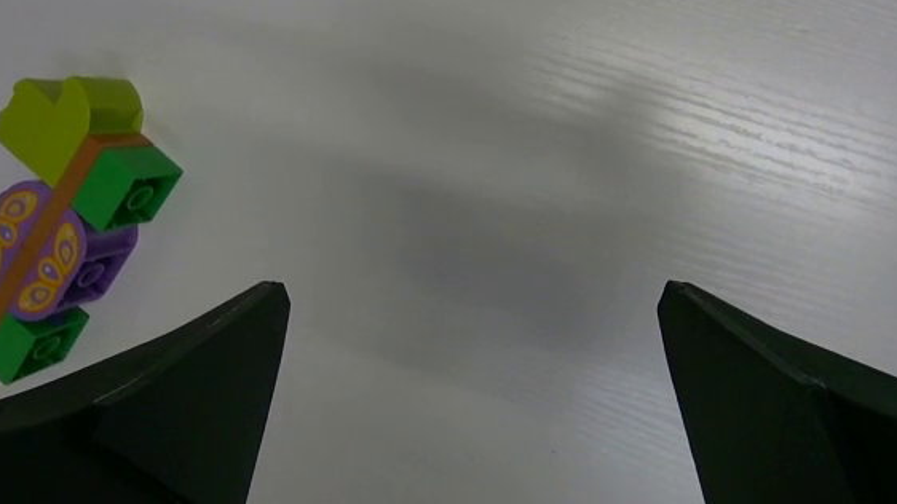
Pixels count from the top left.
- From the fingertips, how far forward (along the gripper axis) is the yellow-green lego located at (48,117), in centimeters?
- 12.2 cm
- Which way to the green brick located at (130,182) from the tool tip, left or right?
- left
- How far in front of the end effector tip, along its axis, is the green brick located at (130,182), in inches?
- 3.9 in
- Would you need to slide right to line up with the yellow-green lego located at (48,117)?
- no
